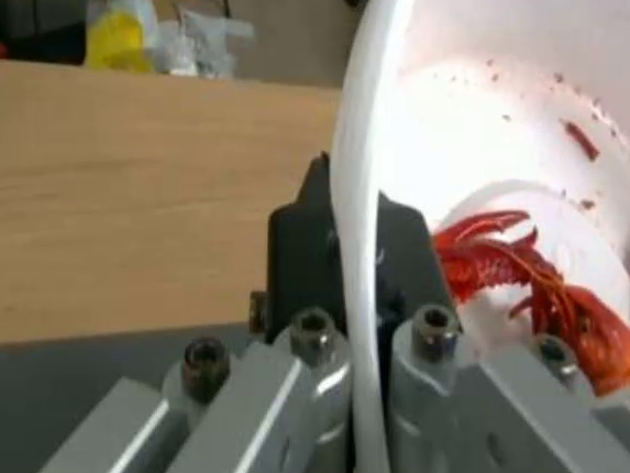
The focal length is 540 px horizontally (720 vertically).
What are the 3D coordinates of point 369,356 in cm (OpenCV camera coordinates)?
(1.0, 1.7, 10.5)

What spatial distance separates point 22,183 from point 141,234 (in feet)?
0.412

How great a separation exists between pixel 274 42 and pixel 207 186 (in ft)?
4.778

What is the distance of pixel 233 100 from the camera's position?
0.697 metres

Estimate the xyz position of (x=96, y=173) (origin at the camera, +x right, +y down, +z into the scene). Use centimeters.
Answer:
(-23.9, -5.2, 56.9)

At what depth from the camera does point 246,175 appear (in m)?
0.651

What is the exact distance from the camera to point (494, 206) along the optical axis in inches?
8.20

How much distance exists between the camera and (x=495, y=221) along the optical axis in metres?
0.204

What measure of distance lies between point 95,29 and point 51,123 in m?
0.822

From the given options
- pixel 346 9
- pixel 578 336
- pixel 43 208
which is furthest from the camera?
pixel 346 9

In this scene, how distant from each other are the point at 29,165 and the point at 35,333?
5.78 inches

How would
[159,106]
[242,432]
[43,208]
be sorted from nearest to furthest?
[242,432] → [43,208] → [159,106]

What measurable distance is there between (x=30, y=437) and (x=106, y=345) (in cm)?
8.6

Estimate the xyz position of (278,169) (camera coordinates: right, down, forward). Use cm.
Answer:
(-4.7, -6.4, 67.6)

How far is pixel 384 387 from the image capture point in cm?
10.8

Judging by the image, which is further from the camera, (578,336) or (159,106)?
(159,106)

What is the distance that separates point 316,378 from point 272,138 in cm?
61.0

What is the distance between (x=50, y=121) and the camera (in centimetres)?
57.5

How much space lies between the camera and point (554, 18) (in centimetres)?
21.5

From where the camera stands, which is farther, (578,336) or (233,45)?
(233,45)

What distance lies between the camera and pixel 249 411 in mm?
80

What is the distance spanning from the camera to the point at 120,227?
553 mm

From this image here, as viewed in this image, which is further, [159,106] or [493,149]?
[159,106]
